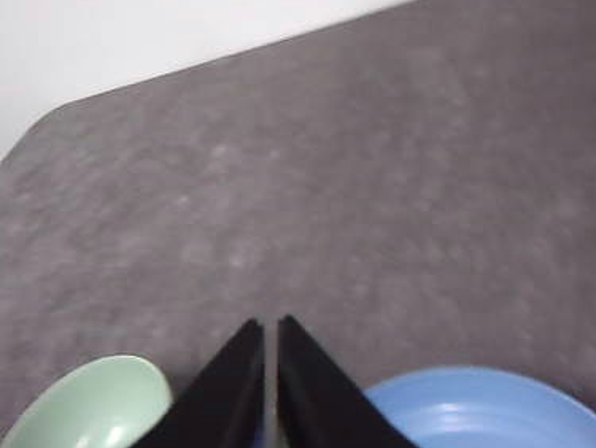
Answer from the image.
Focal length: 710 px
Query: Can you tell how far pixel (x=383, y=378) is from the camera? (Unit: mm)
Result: 440 mm.
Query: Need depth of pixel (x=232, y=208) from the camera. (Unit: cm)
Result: 64.2 cm.
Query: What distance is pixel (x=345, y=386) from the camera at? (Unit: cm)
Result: 9.8 cm.
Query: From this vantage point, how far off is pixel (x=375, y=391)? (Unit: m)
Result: 0.407 m.
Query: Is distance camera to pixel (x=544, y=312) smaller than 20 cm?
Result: No.
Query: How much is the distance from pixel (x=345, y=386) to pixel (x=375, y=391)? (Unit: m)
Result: 0.319 m.
